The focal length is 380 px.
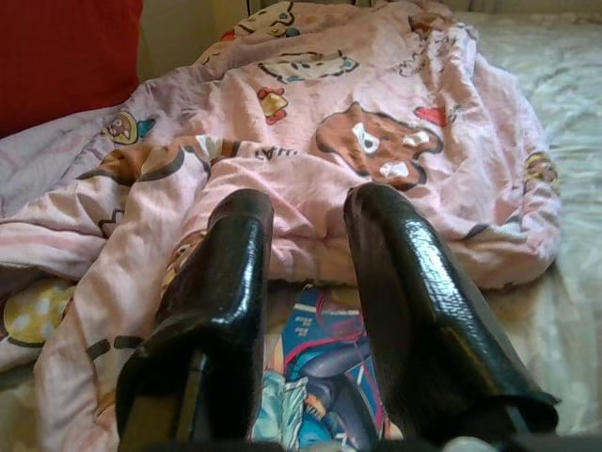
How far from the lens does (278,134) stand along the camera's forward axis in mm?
607

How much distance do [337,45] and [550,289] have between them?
727mm

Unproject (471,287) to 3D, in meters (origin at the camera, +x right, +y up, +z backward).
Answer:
(0.031, -0.011, -0.067)

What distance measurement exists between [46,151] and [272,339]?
1.405ft

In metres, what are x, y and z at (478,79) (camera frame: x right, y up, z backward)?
(0.344, 0.269, -0.701)

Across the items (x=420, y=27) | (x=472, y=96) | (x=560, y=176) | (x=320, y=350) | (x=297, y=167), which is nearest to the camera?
(x=320, y=350)

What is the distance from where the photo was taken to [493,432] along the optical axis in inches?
2.37

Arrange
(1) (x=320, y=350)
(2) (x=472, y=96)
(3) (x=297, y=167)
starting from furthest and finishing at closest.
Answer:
(2) (x=472, y=96)
(3) (x=297, y=167)
(1) (x=320, y=350)

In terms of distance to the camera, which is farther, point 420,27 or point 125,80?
point 420,27

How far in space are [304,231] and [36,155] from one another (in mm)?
406

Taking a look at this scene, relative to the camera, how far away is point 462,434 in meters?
0.07

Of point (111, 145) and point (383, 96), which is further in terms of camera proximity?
point (383, 96)

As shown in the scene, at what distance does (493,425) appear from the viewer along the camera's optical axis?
6.1 centimetres

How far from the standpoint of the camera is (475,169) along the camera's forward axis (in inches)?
19.75

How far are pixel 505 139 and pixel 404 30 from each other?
485 millimetres

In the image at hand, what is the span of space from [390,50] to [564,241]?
0.59 meters

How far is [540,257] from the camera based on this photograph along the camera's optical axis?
370 mm

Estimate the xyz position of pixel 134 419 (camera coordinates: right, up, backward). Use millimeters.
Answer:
(-26, -32, -61)

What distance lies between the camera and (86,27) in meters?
0.57

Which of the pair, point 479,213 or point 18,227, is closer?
point 18,227

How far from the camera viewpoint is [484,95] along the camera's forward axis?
0.66 meters

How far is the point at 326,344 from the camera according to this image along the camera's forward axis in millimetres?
337

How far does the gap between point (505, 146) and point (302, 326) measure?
41.9 centimetres
